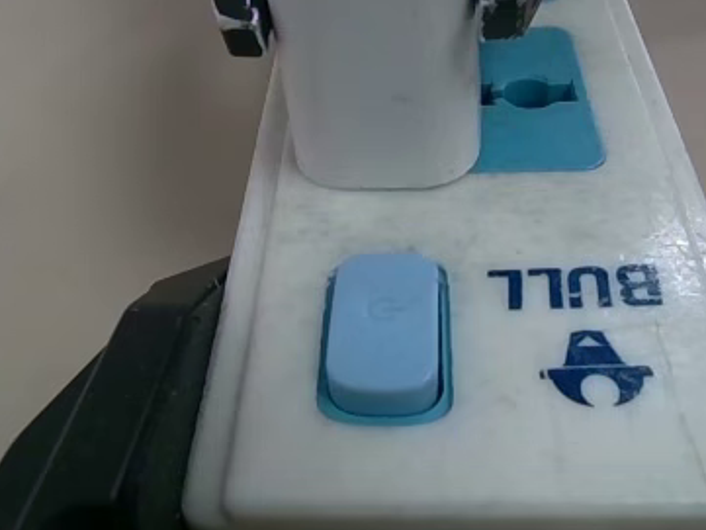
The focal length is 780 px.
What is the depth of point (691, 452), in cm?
6.9
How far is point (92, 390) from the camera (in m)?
0.07
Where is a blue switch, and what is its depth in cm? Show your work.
Position in the image: (384, 341)
Edges: (323, 338), (444, 338)
Apparent size = 444 − 323 = 121 px
Physical size ≈ 1.2 cm
Distance = focal length × physical size ÷ apparent size = 780 × 1.2 ÷ 121 = 7.7 cm
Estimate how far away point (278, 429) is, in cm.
7.1
